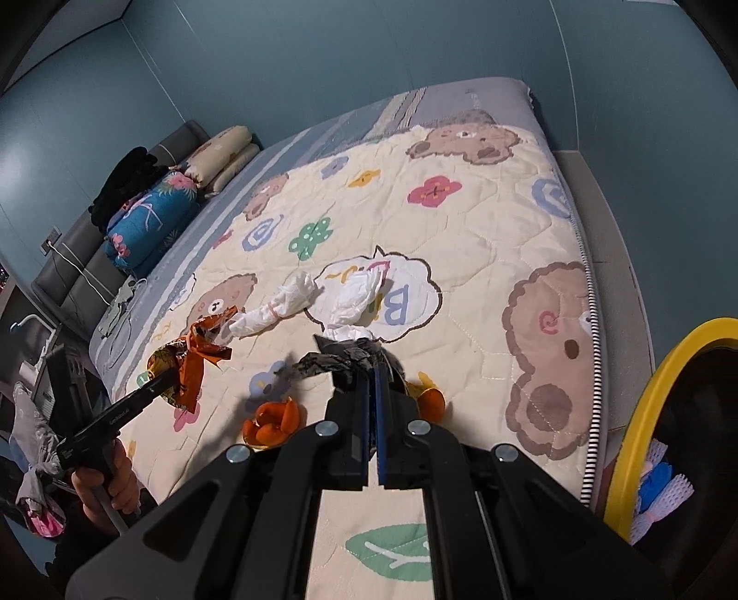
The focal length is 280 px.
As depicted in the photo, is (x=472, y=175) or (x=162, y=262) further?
(x=162, y=262)

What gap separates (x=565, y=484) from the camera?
13.3 cm

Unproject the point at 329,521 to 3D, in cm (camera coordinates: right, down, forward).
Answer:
(-3.5, 19.1, 18.7)

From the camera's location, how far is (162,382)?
0.230m

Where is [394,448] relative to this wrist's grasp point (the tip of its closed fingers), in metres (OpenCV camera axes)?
(0.006, 0.008, -0.053)

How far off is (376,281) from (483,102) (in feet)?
2.799

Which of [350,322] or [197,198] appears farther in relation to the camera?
[197,198]

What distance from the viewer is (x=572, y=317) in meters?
0.212

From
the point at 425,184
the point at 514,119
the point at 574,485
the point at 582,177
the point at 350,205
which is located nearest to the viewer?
the point at 574,485

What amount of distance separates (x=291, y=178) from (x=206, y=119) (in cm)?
184.8

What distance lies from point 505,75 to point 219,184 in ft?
5.751

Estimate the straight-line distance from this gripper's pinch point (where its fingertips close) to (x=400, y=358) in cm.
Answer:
14.7

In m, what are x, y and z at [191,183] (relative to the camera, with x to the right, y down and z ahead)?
(-1.034, -0.667, 1.295)

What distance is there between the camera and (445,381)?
0.233 meters

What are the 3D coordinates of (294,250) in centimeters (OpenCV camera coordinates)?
(-13.6, -8.7, 49.1)

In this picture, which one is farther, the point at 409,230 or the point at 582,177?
the point at 582,177

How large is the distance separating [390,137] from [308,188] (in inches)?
9.22

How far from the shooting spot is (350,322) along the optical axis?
0.313 m

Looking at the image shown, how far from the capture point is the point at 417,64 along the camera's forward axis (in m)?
1.094

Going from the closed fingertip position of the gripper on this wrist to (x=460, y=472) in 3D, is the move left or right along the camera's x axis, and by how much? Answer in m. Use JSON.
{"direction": "right", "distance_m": 0.022}

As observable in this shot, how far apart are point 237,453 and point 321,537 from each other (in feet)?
0.644

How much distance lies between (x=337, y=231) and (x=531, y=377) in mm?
372

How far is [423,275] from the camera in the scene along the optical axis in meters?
0.318

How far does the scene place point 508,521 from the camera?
0.047 metres

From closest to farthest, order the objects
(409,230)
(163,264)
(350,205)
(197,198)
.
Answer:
(409,230) < (350,205) < (163,264) < (197,198)

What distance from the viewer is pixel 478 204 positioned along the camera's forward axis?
0.348 m

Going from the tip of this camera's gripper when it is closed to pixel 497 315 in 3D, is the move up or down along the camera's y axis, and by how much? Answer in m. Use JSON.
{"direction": "up", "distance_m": 0.022}
